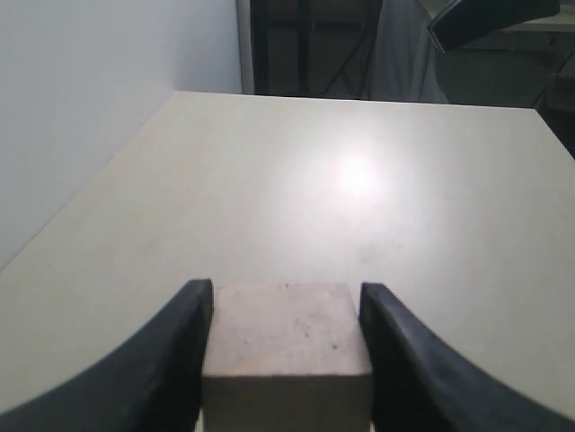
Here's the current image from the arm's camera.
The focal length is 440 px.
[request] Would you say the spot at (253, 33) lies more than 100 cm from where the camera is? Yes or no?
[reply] Yes
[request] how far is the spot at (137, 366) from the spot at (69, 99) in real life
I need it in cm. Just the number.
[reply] 56.9
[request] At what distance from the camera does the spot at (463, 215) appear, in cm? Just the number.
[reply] 55.2
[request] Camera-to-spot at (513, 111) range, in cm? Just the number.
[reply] 81.4
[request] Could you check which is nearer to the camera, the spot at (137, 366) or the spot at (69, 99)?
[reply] spot at (137, 366)
